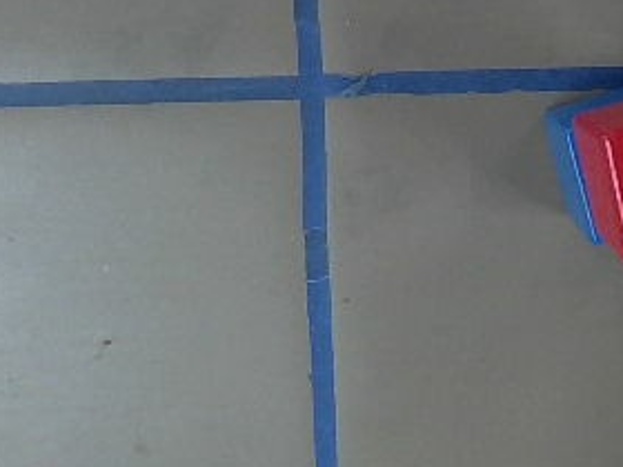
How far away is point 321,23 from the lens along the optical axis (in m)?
0.429

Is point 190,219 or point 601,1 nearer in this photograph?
point 601,1

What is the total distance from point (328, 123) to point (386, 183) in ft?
0.117

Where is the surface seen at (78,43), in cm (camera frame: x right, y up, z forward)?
(-9.5, 7.8, 43.6)

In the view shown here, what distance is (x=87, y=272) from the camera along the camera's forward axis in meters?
0.460

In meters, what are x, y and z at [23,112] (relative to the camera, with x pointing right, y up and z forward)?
(-0.119, 0.050, 0.444)

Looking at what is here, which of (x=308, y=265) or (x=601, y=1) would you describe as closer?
(x=601, y=1)

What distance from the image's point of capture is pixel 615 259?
1.474 ft

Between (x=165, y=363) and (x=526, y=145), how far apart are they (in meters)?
0.186

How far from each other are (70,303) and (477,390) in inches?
7.25

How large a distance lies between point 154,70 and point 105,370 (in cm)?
13.5

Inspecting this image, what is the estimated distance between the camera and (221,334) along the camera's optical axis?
465 mm

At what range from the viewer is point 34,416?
478 mm

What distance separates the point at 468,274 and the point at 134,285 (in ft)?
0.478

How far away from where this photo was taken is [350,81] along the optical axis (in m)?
0.434

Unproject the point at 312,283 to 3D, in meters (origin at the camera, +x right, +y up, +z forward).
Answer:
(0.001, -0.022, 0.457)

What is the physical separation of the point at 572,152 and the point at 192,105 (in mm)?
159

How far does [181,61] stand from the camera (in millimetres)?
436

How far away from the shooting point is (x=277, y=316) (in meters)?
0.462

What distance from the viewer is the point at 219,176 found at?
0.447 m
